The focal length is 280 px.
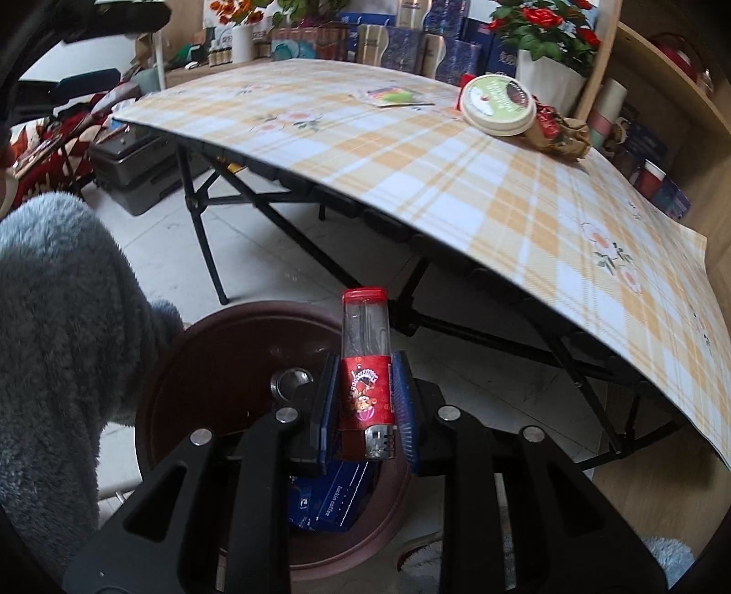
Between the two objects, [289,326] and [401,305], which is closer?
[289,326]

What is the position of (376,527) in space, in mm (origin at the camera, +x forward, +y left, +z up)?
(165, -8, -185)

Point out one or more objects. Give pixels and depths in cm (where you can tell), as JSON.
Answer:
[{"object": "blue coffee box", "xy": [334, 498], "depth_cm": 21.8}, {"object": "grey fluffy sleeve", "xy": [55, 320]}, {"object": "can", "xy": [290, 382]}, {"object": "red lighter", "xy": [366, 366], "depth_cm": 11.9}, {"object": "brown trash bin", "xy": [192, 347], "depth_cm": 23.6}]

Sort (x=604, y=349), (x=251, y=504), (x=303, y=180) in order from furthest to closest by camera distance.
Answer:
1. (x=303, y=180)
2. (x=604, y=349)
3. (x=251, y=504)

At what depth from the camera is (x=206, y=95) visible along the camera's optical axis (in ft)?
0.890

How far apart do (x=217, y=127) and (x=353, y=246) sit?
64.9 centimetres

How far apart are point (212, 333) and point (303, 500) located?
0.191 metres

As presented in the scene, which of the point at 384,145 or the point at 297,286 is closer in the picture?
the point at 384,145

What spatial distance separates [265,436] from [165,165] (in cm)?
121.1

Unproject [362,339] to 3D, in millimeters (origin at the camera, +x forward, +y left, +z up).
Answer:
(129, 2, -22)

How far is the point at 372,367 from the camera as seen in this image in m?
0.118

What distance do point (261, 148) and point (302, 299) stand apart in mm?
551

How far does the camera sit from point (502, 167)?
0.637 ft

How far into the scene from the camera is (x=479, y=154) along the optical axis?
0.202m

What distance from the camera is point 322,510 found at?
0.673 ft

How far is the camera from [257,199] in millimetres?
299

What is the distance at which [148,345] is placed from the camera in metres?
0.219

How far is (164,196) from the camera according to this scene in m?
0.891
